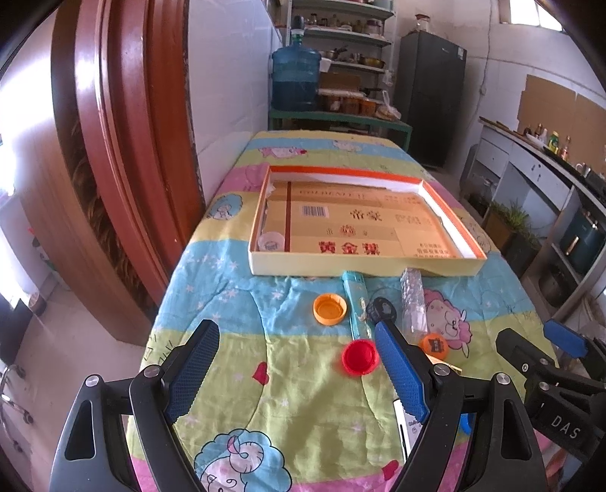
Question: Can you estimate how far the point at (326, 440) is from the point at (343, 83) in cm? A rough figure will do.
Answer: 149

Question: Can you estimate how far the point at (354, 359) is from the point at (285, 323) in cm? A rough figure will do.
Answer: 7

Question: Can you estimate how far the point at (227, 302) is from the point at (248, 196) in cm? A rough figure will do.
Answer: 21

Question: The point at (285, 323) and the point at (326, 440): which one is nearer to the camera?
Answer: point at (326, 440)

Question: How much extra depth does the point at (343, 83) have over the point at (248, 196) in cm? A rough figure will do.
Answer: 69

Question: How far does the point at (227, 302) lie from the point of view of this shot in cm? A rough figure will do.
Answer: 22

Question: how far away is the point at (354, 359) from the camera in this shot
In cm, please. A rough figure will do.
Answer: 18

